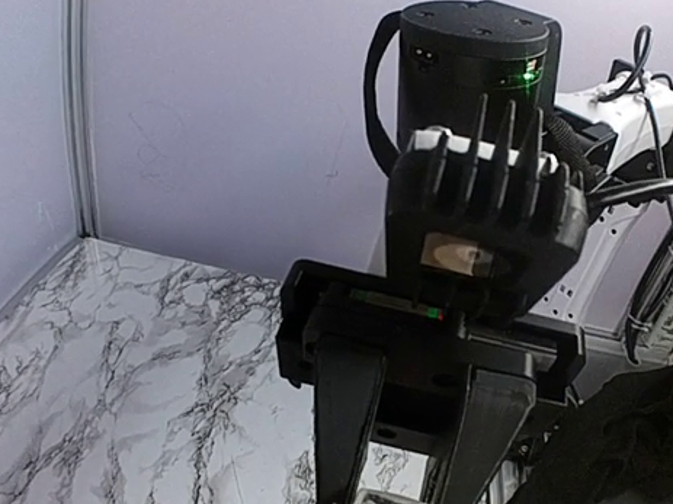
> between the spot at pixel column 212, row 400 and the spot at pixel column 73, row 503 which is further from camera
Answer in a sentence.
Comparing the spot at pixel column 73, row 503 and the spot at pixel column 212, row 400, the more distant object is the spot at pixel column 212, row 400.
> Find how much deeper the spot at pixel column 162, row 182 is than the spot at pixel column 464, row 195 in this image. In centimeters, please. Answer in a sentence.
The offset in depth of the spot at pixel column 162, row 182 relative to the spot at pixel column 464, row 195 is 72.2 centimeters.
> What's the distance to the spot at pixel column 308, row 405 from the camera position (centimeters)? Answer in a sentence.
The range from the camera to the spot at pixel column 308, row 405 is 58.1 centimeters.
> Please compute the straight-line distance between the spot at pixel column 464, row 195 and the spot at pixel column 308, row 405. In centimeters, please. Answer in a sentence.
The distance separating the spot at pixel column 464, row 195 and the spot at pixel column 308, row 405 is roughly 54.6 centimeters.
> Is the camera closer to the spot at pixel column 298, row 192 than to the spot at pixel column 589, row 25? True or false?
False.
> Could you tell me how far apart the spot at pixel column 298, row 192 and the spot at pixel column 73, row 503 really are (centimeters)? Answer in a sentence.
The vector from the spot at pixel column 298, row 192 to the spot at pixel column 73, row 503 has a length of 53.5 centimeters.
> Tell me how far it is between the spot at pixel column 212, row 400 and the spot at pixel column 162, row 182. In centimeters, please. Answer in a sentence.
The distance of the spot at pixel column 212, row 400 from the spot at pixel column 162, row 182 is about 40.3 centimeters.
